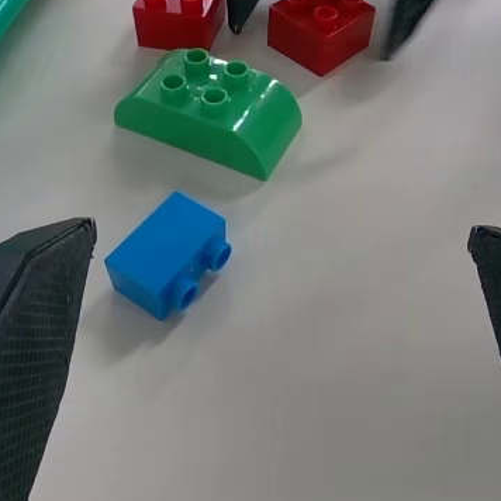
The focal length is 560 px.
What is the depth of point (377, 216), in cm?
17.3
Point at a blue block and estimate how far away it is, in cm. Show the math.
Location: (158, 263)
Edges: (130, 299), (214, 214)
Span in pixels = √((214 - 130)² + (299 - 214)²) = 120 px
Actual span ≈ 3.4 cm
Depth = focal length × actual span / span in pixels = 560 × 3.4 / 120 = 15.9 cm
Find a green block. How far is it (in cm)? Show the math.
Location: (214, 109)
Edges: (144, 80), (293, 136)
Span in pixels = √((293 - 144)² + (136 - 80)²) = 159 px
Actual span ≈ 5.7 cm
Depth = focal length × actual span / span in pixels = 560 × 5.7 / 159 = 20.1 cm
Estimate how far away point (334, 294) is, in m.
0.156
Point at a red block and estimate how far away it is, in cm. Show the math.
Location: (321, 24)
Edges: (281, 0), (362, 48)
Span in pixels = √((362 - 281)² + (48 - 0)²) = 94 px
Actual span ≈ 3.8 cm
Depth = focal length × actual span / span in pixels = 560 × 3.8 / 94 = 22.6 cm
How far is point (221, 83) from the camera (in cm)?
19.6
